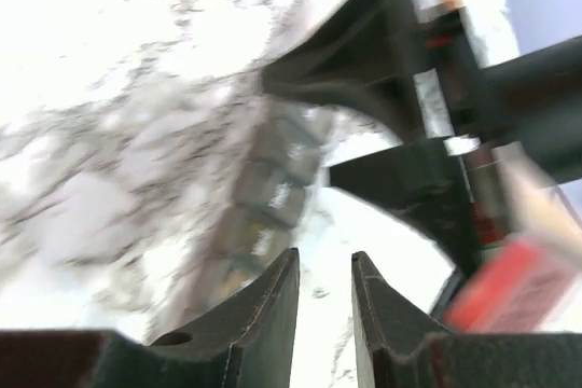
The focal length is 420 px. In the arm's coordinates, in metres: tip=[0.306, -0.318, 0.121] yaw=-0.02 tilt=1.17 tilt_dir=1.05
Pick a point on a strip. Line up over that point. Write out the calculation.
Strip: pixel (264, 185)
Spot straight below the gripper: (179, 251)
Gap right in the image: about 0.037 m
Gap up in the image: about 0.036 m
Image right, in the arm's axes = (cos(yaw), sin(yaw)) = (cos(-0.02), sin(-0.02)) = (1.000, -0.020)
Image up, in the arm's axes = (-sin(yaw), cos(yaw)) = (0.020, 1.000)
Move = gap right * image right + gap up * image up = 0.037 * (1.000, -0.020) + 0.036 * (0.020, 1.000) = (0.038, 0.035) m
New position = tip + move = (0.306, -0.318) + (0.038, 0.035) = (0.344, -0.283) m
Distance to move = sqrt(0.038^2 + 0.035^2) = 0.052 m
Lined up before moving (within 0.02 m)? 0.052 >= 0.02, so no
